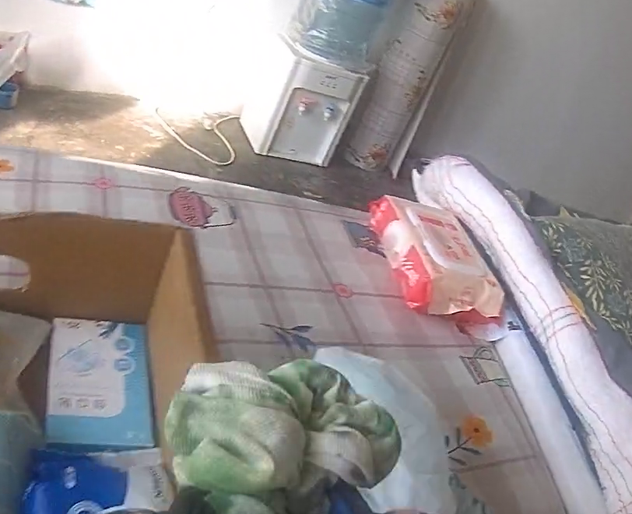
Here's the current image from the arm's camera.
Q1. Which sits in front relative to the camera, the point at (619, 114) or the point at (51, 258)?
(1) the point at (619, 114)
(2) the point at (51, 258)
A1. (2) the point at (51, 258)

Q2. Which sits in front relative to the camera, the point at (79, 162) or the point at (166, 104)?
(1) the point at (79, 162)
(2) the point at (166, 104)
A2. (1) the point at (79, 162)

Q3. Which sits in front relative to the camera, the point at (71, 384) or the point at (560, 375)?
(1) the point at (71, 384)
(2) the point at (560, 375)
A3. (1) the point at (71, 384)

